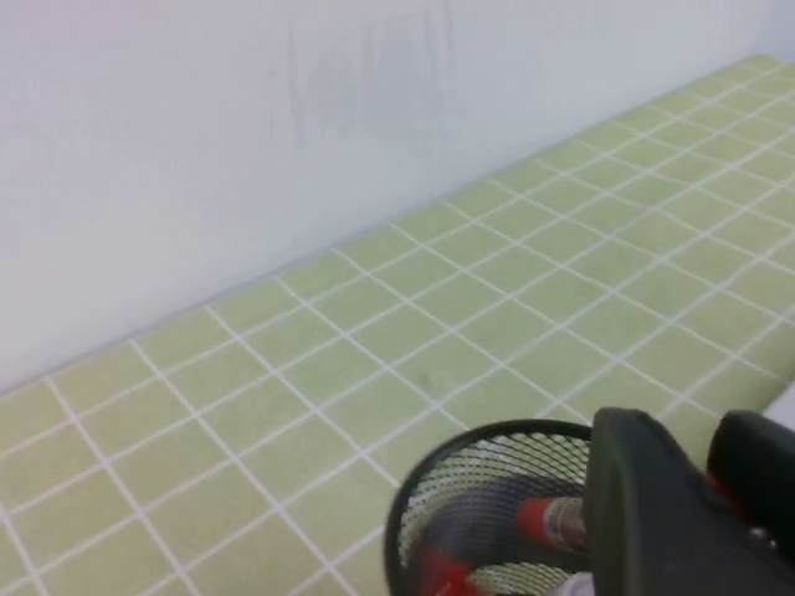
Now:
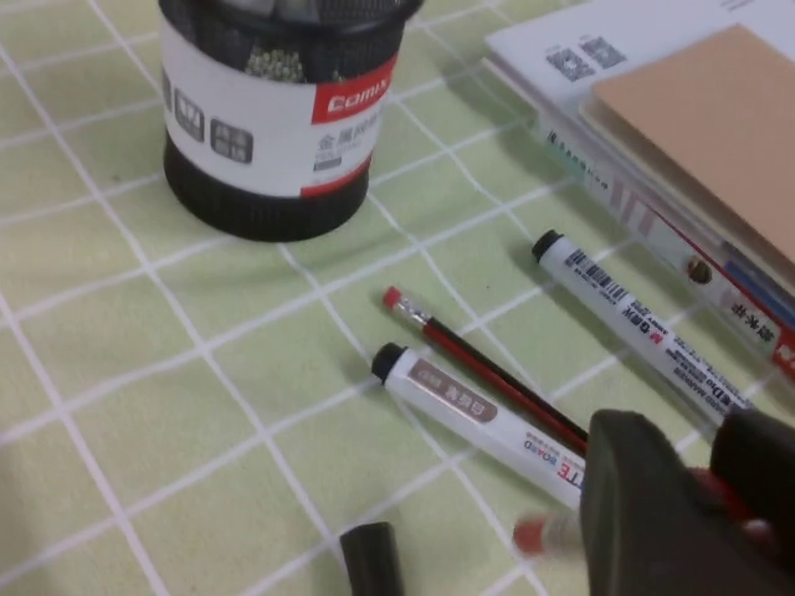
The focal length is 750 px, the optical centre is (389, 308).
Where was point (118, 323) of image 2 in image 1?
out of view
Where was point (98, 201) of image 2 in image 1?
out of view
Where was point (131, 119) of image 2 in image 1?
out of view
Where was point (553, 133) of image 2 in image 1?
out of view
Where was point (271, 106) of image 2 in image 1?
out of view
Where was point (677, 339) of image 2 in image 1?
out of view
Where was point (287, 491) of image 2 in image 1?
out of view
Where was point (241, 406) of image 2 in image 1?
out of view
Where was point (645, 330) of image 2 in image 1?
out of view
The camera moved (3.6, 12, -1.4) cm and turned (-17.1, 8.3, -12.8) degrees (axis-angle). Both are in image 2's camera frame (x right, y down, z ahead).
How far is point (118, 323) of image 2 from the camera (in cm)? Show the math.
Same point in image 1: out of view, so can't triangulate
Depth by eye ~ 25.9 cm
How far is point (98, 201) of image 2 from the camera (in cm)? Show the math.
Same point in image 1: out of view, so can't triangulate
Depth by eye ~ 28.8 cm
